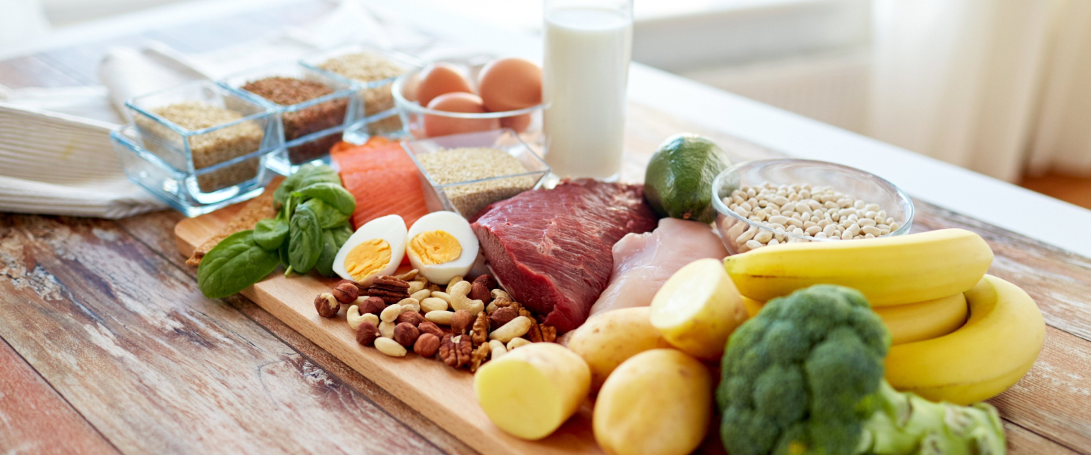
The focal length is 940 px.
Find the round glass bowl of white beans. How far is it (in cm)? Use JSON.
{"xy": [804, 203], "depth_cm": 71.6}
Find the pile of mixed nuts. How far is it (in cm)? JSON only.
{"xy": [434, 318], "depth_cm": 68.8}
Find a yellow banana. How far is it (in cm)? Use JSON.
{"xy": [867, 266], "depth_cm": 57.6}
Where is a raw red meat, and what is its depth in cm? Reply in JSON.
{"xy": [561, 244], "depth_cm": 71.8}
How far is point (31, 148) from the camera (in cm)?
87.2
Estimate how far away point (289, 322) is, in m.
0.713
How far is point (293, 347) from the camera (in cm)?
68.7
